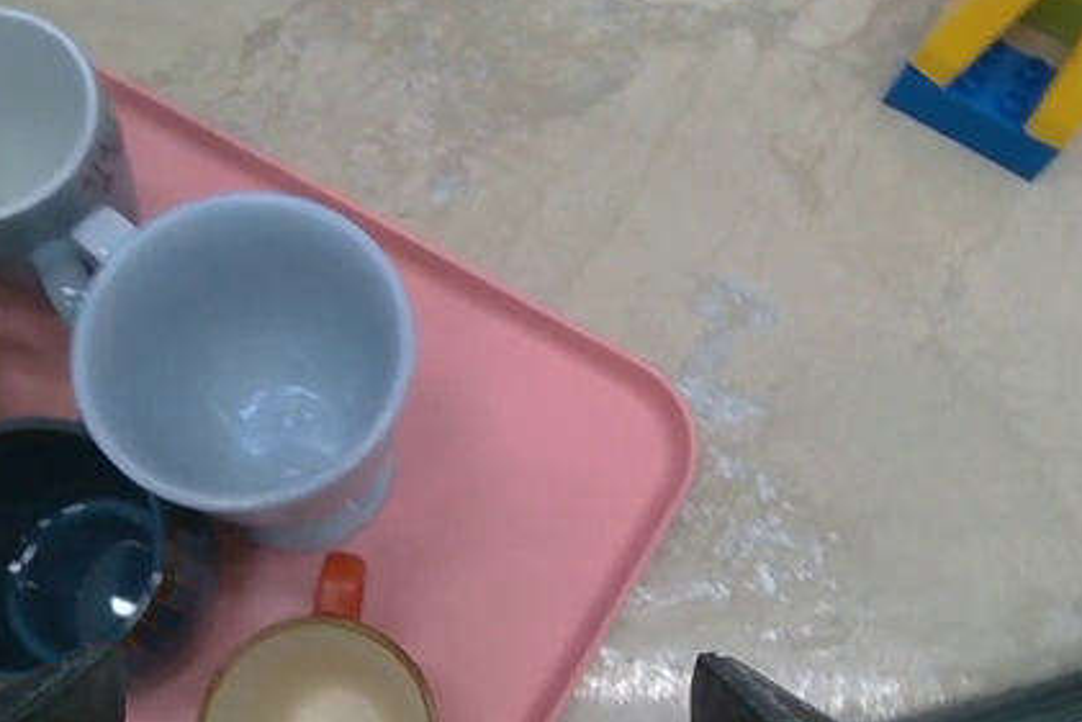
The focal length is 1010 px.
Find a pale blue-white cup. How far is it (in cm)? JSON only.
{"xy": [248, 319], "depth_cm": 29.3}
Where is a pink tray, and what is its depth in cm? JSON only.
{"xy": [543, 448], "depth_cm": 34.3}
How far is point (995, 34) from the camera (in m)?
0.34
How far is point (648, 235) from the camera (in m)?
0.37
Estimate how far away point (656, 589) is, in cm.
33.4
